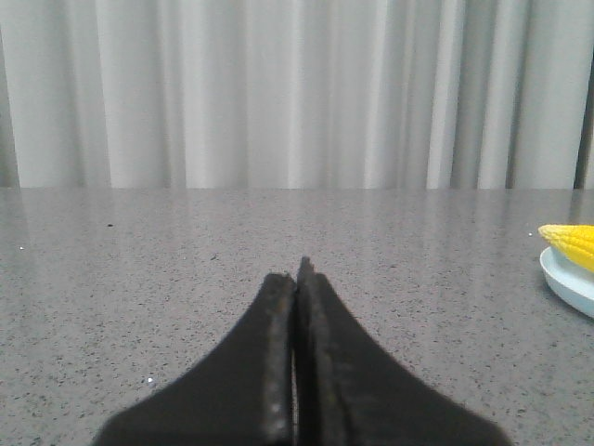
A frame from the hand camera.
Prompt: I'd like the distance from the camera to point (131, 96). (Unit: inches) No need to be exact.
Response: Maybe 29 inches.

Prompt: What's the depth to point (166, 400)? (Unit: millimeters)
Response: About 64 millimeters.

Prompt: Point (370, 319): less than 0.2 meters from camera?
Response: nope

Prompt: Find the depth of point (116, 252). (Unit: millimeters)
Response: Depth: 487 millimeters.

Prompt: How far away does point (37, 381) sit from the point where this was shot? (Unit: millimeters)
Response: 279 millimeters or so.

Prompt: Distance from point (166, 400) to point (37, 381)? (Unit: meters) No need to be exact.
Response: I'd say 0.27 meters.

